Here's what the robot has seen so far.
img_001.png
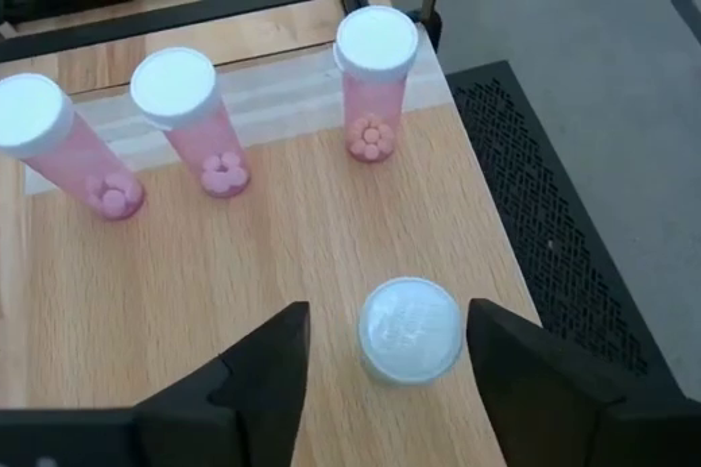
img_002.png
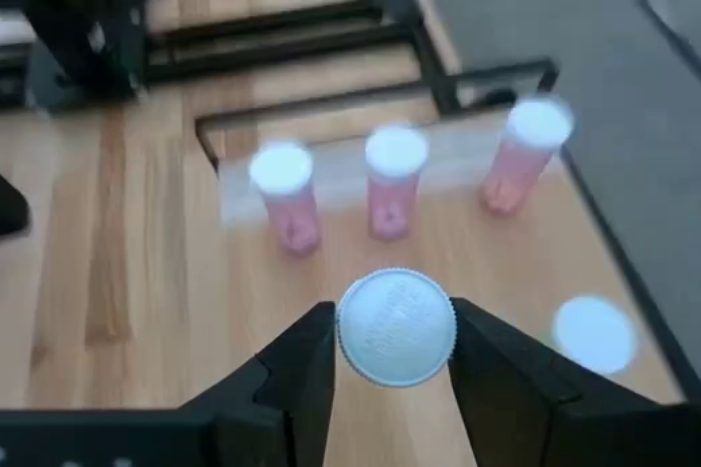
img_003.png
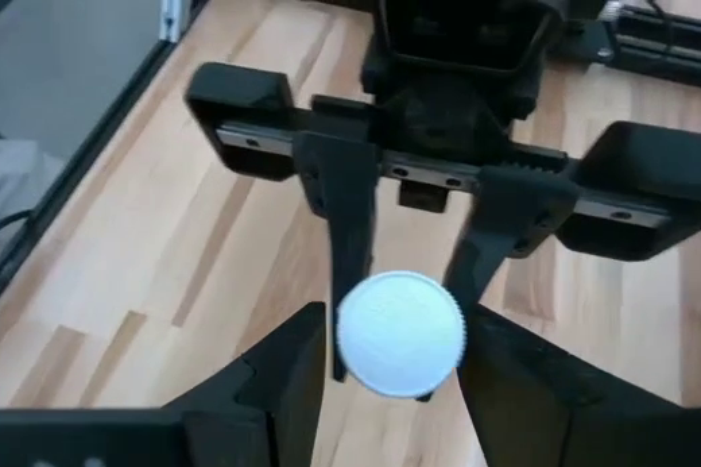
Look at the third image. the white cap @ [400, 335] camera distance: 92 millimeters
